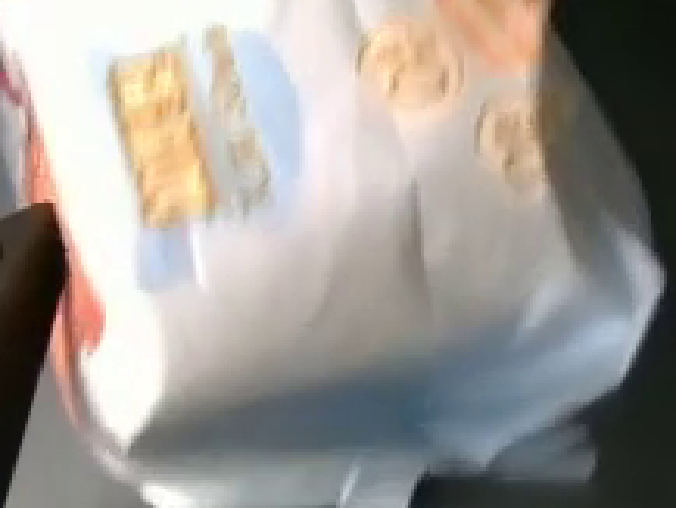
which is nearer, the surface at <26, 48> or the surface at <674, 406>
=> the surface at <26, 48>
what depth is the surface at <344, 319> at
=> about 0.106 m
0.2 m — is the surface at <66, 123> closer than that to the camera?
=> yes
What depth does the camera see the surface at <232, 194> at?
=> about 0.105 m
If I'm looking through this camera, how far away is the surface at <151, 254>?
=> about 0.103 m
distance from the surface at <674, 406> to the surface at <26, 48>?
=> about 0.166 m
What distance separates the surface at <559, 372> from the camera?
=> about 0.118 m
